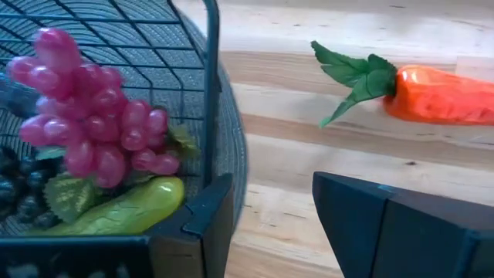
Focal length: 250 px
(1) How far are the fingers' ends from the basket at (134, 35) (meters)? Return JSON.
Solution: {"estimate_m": 0.23}
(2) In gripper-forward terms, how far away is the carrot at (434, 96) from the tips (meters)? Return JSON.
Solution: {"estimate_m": 0.07}
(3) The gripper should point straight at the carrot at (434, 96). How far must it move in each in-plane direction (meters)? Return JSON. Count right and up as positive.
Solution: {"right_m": 0.12, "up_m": 0.02}
